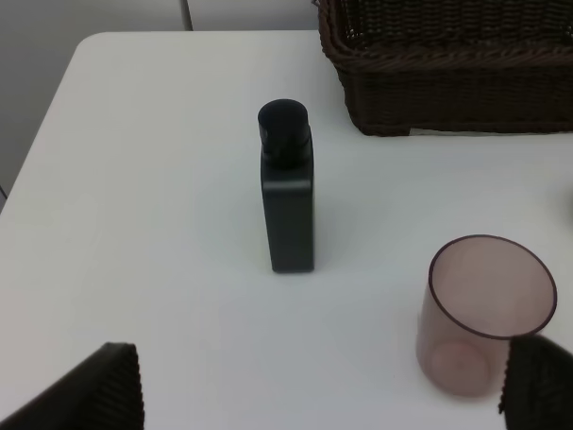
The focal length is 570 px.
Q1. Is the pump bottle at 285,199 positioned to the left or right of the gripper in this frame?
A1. Left.

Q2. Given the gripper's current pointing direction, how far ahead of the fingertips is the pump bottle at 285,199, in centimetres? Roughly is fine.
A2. 23 cm.

